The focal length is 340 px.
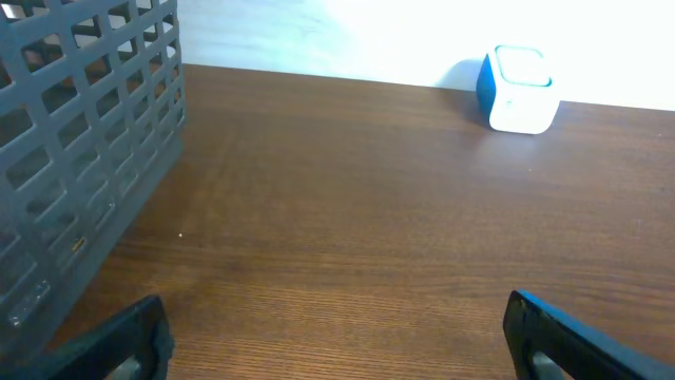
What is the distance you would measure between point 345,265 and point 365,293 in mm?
31

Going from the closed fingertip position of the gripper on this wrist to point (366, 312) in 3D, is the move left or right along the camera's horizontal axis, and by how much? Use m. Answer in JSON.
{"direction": "right", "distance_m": 0.022}

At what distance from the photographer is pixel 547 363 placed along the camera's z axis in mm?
79

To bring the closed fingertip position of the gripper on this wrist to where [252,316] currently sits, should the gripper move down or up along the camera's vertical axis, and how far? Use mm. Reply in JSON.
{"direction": "down", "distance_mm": 58}

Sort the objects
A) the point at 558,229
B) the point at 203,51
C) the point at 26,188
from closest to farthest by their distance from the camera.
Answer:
1. the point at 26,188
2. the point at 558,229
3. the point at 203,51

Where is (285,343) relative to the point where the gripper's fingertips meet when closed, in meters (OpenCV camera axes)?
(-0.036, 0.072, 0.142)

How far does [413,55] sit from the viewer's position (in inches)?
22.67

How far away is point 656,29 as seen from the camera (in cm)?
52.9

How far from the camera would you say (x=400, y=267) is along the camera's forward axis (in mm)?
297

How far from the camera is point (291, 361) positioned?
0.228 m

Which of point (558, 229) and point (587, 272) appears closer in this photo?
point (587, 272)

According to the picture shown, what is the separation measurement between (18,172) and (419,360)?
265 millimetres

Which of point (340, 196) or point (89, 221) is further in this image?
point (340, 196)

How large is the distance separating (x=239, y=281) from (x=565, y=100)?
63.5 cm

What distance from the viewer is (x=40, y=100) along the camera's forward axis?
175 mm

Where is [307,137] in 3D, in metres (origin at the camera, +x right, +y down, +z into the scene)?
(-0.040, -0.068, 0.444)

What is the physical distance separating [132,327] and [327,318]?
0.191m

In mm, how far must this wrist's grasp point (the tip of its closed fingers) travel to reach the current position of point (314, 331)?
166

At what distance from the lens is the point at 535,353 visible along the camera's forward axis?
8.2cm

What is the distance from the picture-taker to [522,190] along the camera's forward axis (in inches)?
15.58

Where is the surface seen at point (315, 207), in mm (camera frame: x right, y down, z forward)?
(-23, 17, 346)

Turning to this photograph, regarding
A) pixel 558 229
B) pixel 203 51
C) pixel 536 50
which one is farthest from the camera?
pixel 203 51

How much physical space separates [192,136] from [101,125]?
0.646 ft

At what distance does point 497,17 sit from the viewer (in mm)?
532

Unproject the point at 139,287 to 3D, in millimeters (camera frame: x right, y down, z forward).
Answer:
(-152, 74, 260)

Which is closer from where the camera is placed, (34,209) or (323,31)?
(34,209)

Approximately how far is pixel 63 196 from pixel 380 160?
1.005 ft
